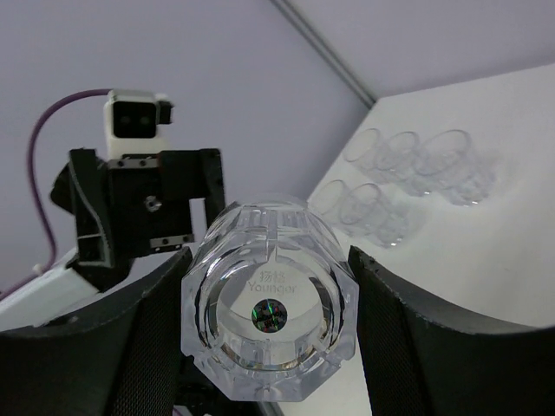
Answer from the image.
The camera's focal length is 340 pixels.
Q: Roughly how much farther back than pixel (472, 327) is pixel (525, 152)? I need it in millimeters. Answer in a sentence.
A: Pixel (525, 152) sits 412 mm further back.
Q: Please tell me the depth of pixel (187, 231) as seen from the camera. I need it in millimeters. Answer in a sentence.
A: Its depth is about 333 mm.
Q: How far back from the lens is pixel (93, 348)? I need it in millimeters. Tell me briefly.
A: Maybe 63 mm.
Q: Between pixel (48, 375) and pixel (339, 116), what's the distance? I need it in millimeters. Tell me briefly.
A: About 977 mm, straight-line.
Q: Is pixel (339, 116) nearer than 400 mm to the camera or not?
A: no
